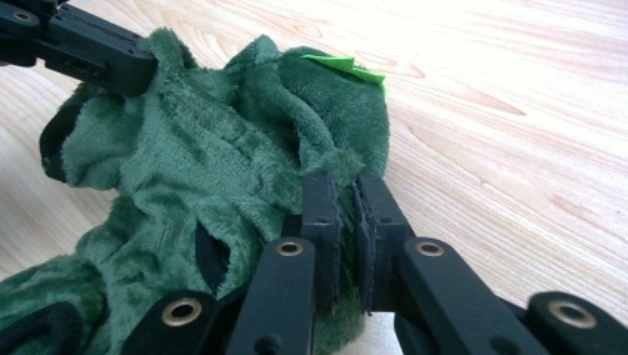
The bright green tag at pixel 344,67 has a depth from the camera of 136 millimetres.
The vector from the bright green tag at pixel 344,67 to pixel 294,179 has a length of 61 millimetres.
Along the camera's viewing axis, pixel 64,222 is 206 millimetres out.
In the depth comparison of pixel 590,88 and pixel 157,195, the closer one is pixel 157,195.
The depth of pixel 416,326 is 64 millimetres.
The camera is separated from pixel 372,141 by 114 millimetres.
Straight-line distance, pixel 590,88 to pixel 576,271: 134 millimetres.
The distance from pixel 372,141 to pixel 157,195 is 100 millimetres.
